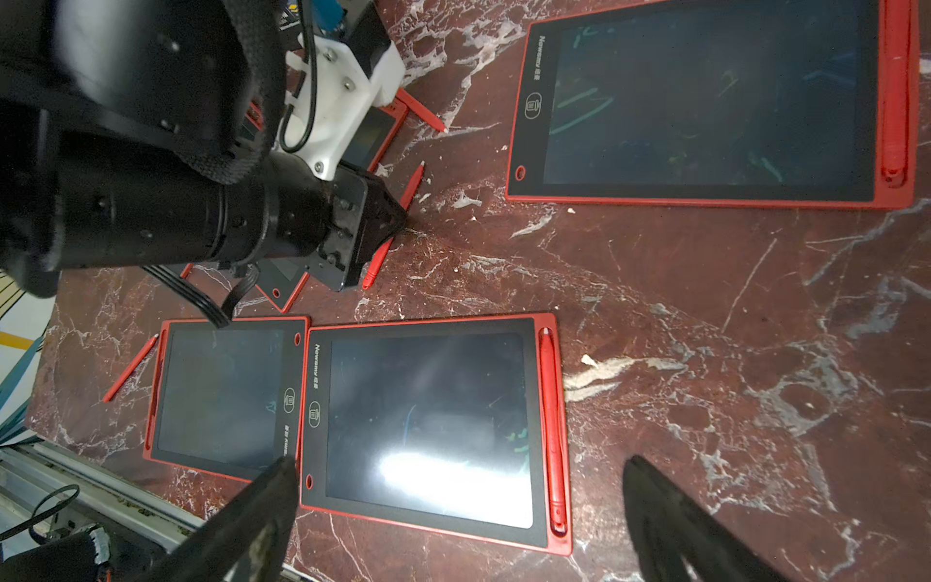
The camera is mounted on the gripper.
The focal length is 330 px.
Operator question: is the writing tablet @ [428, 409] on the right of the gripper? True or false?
false
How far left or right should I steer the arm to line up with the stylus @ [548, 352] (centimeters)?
right: 6.2 cm
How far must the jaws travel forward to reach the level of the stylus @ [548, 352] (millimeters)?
123 mm
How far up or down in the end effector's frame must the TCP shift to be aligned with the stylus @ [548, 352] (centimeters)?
down: 5.2 cm
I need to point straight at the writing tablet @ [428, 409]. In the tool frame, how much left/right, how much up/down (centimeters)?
left: 2.4 cm, down: 10.4 cm
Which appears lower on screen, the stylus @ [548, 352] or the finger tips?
the finger tips
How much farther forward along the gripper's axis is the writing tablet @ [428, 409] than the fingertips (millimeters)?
125 mm
